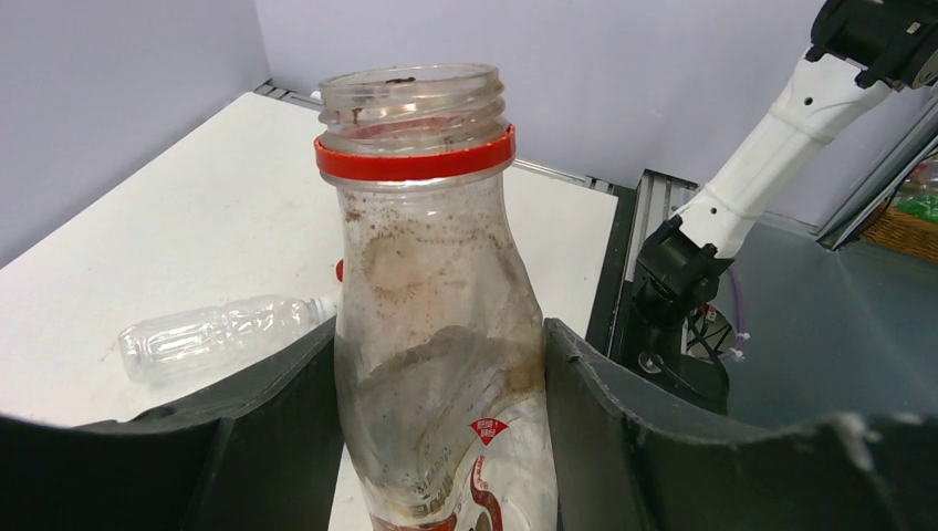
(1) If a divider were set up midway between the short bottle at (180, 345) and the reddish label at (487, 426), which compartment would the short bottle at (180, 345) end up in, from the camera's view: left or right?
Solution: Left
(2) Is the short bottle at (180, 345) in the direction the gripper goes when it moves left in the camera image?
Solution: Yes
